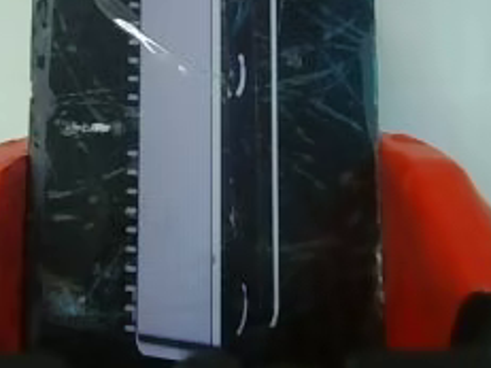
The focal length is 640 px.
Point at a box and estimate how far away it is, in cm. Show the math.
Location: (207, 198)
Edges: (35, 44), (373, 44)
Apparent size = 373 - 35 = 338 px
Physical size ~ 5.8 cm
Depth = focal length * physical size / apparent size = 640 * 5.8 / 338 = 11.0 cm
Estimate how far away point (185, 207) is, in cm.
10.3
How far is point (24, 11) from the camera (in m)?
0.151
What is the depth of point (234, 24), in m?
0.107
